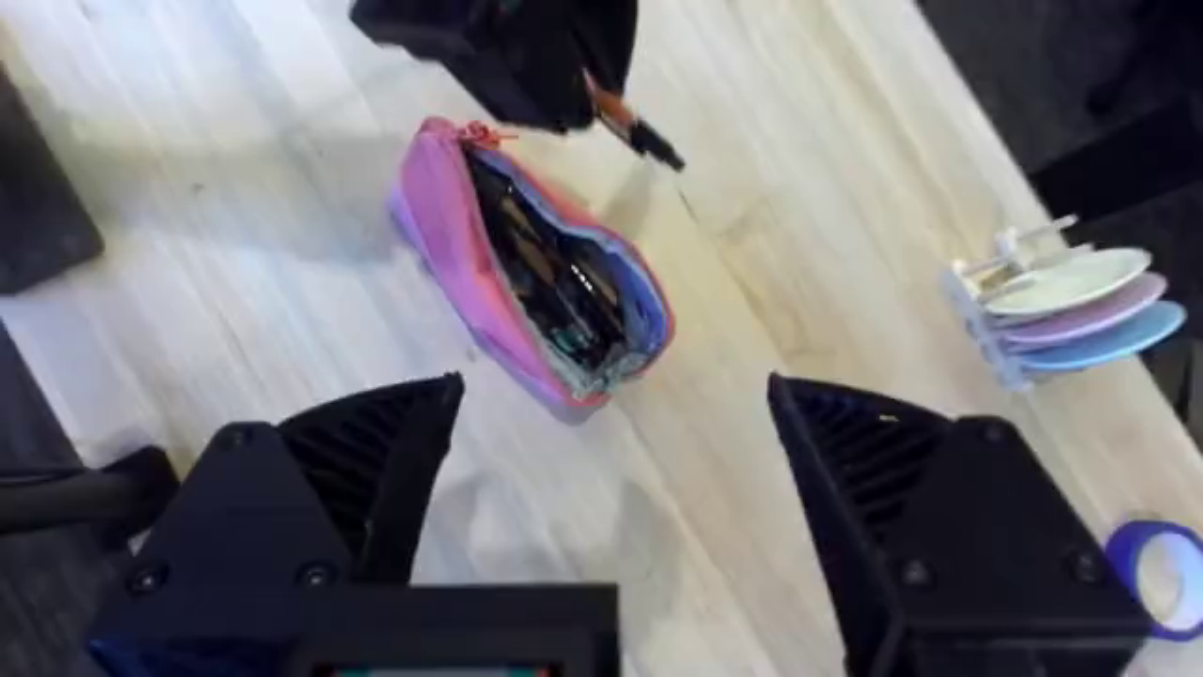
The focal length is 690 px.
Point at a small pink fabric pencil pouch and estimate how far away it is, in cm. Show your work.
Pixel: (549, 284)
Endpoints: (407, 154), (638, 372)
Size in the image = √((638 − 407)² + (372 − 154)²) = 318 px
True size ≈ 21.8 cm
Depth = focal length × true size ÷ size in the image = 690 × 21.8 ÷ 318 = 47.3 cm
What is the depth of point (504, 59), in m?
0.239
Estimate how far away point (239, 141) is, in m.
0.486
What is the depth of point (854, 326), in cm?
57.6
